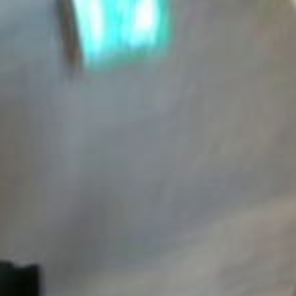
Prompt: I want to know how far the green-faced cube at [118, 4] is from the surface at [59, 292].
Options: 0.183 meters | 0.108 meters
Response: 0.108 meters

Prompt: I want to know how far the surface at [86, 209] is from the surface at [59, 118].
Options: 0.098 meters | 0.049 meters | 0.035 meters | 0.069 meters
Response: 0.035 meters

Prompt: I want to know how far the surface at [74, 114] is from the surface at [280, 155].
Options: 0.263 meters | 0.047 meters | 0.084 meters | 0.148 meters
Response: 0.084 meters

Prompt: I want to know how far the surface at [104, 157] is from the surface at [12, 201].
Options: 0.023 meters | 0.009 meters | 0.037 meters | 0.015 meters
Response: 0.037 meters

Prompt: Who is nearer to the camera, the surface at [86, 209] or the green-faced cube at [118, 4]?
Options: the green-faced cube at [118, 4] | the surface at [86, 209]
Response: the green-faced cube at [118, 4]

